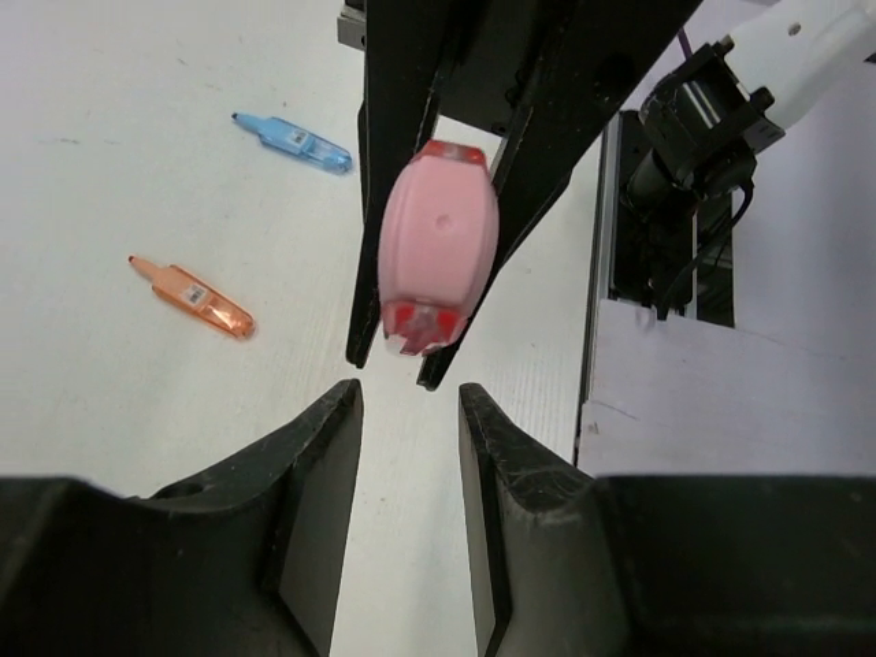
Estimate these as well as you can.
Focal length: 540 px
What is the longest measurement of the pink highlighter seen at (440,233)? 2.8 centimetres
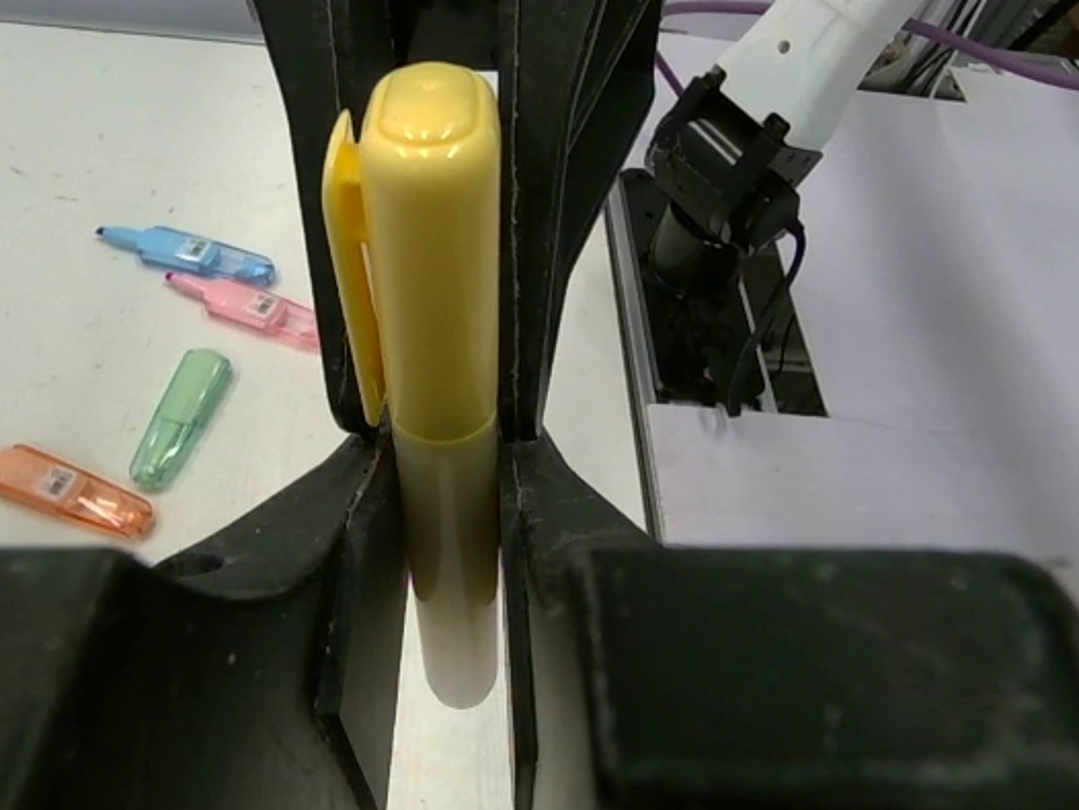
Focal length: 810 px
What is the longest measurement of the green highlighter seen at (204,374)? 8.5 centimetres
